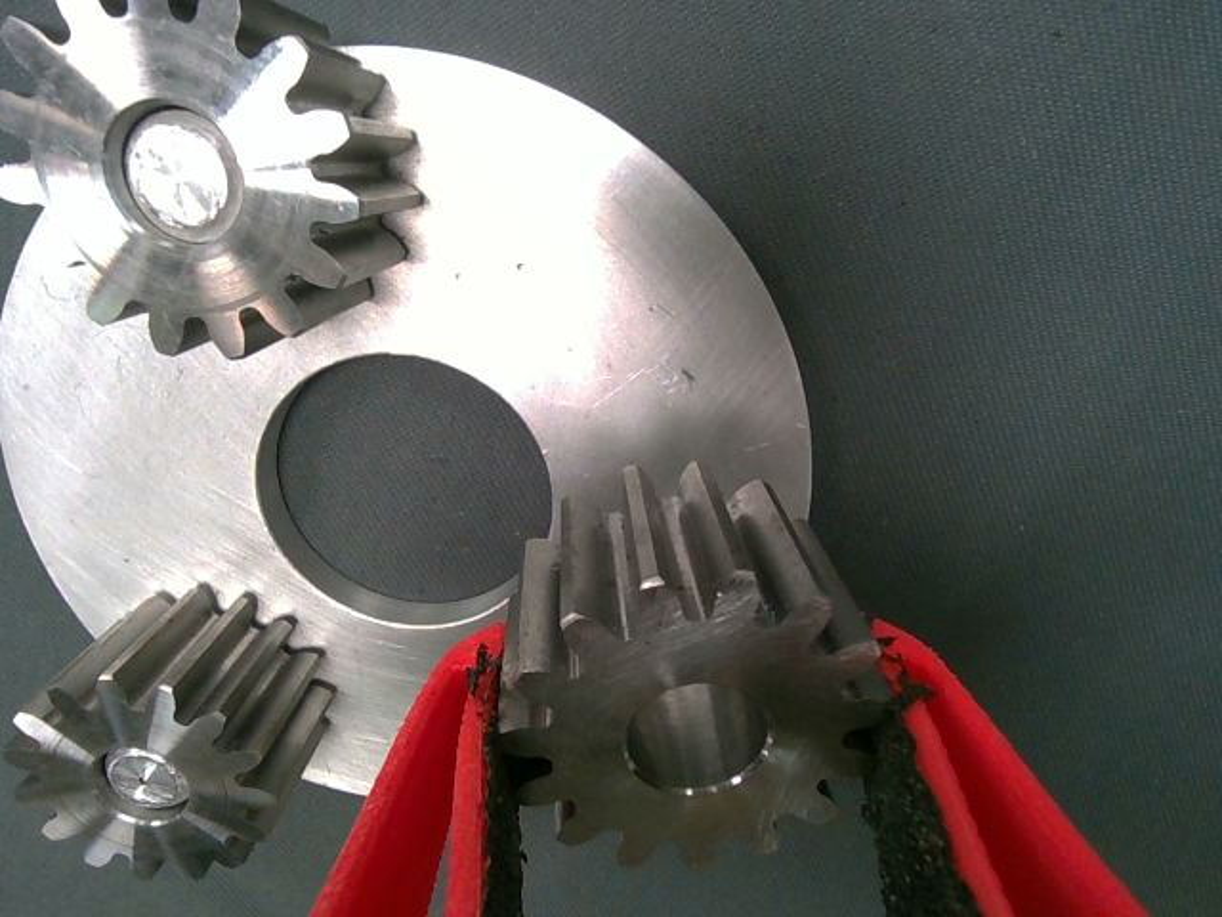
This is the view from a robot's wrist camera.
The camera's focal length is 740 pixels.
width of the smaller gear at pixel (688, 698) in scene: 3.8 cm.
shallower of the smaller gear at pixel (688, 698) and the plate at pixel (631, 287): The smaller gear.
